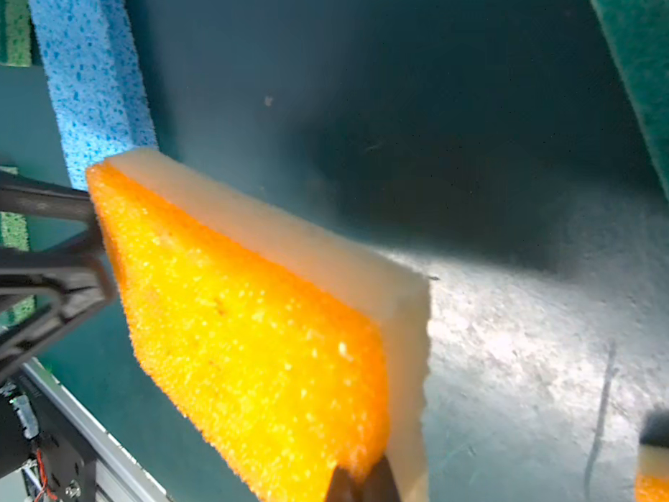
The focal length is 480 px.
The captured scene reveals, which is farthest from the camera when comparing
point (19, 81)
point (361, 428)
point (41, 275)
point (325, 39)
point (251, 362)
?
point (19, 81)

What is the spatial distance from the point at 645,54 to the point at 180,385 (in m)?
0.150

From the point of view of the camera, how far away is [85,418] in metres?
0.397

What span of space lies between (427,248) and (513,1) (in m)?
0.084

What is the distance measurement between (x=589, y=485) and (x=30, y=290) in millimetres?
186

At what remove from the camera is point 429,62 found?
0.548 feet

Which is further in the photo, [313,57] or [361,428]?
[313,57]

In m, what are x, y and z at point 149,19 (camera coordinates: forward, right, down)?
(0.252, -0.098, -0.115)

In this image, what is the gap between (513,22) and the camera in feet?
0.486

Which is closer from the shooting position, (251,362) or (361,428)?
(361,428)

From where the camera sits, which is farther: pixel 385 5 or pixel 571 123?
pixel 385 5

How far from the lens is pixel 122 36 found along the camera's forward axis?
0.847 feet

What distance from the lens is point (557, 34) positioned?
14.2cm

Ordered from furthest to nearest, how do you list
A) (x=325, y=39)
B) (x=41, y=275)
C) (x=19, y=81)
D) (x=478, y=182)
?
1. (x=19, y=81)
2. (x=325, y=39)
3. (x=478, y=182)
4. (x=41, y=275)

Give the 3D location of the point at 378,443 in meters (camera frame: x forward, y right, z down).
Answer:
(0.086, 0.008, 0.031)

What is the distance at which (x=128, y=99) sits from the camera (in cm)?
25.9

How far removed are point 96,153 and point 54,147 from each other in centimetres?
8.1

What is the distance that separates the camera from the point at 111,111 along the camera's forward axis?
26.5cm

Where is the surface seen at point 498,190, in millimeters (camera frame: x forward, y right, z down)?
(163, 56, -20)

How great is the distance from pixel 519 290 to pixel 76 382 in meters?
0.363

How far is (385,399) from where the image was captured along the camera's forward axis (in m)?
0.083

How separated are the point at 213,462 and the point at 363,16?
25.0cm

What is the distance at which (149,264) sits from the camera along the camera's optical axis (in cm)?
13.3
